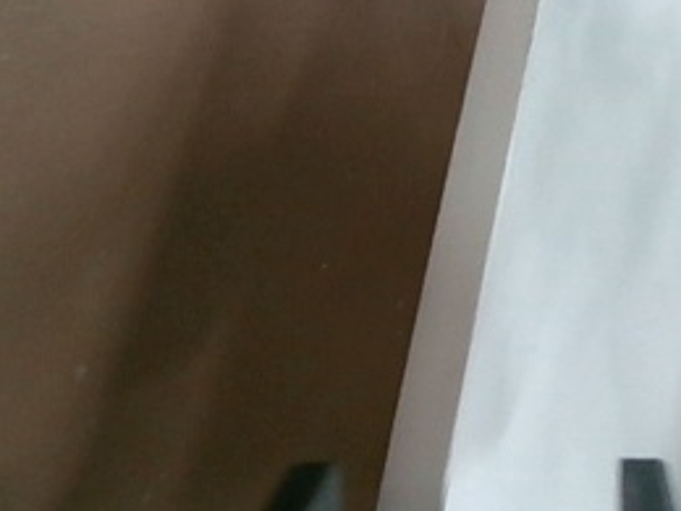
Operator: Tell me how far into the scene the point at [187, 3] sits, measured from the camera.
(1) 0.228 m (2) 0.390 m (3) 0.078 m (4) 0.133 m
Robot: (1) 0.228 m
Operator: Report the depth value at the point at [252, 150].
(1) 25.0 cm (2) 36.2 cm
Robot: (1) 25.0 cm
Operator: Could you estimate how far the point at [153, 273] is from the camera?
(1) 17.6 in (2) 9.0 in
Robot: (2) 9.0 in
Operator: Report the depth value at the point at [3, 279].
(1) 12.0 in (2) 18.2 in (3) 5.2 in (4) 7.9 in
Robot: (4) 7.9 in
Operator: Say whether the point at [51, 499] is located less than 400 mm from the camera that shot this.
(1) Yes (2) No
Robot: (1) Yes
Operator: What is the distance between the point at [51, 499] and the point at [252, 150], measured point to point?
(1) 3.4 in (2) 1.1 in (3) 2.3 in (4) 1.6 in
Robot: (1) 3.4 in
